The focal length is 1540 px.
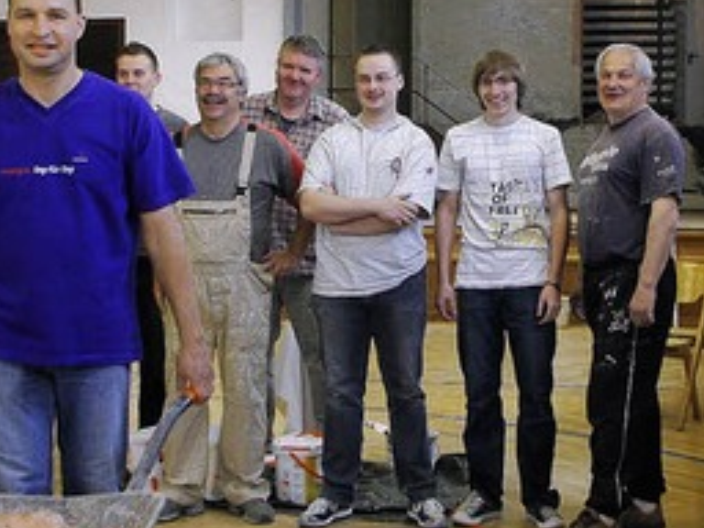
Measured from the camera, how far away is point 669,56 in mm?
16410

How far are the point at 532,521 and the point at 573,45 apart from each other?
11.9 metres

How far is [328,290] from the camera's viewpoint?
4.96 m

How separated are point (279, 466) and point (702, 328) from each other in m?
2.76

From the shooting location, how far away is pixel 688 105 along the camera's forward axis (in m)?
16.4

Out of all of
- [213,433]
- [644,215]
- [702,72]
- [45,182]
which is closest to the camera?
[45,182]

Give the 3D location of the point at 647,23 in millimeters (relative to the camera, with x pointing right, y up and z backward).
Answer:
(3147, 2558, -16409)

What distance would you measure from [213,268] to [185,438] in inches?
24.0

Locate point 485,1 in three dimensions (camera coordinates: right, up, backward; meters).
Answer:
(1.42, 2.79, -16.47)

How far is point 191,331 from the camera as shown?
3279 mm

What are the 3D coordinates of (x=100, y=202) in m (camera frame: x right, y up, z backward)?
(-0.52, 0.13, -3.22)

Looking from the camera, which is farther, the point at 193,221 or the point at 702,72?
the point at 702,72

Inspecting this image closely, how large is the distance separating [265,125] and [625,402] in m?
1.67

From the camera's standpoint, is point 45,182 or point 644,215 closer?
point 45,182

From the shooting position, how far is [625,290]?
15.6 feet

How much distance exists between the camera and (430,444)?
17.3 feet

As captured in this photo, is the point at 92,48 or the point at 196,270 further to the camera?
the point at 92,48

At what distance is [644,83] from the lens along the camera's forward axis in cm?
482

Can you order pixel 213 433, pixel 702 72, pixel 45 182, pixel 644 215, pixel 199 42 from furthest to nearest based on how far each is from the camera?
pixel 702 72, pixel 199 42, pixel 213 433, pixel 644 215, pixel 45 182

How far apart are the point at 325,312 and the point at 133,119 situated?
185 centimetres

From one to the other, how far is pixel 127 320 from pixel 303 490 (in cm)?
218

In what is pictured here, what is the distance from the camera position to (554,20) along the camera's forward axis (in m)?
16.4

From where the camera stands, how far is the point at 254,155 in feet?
17.0
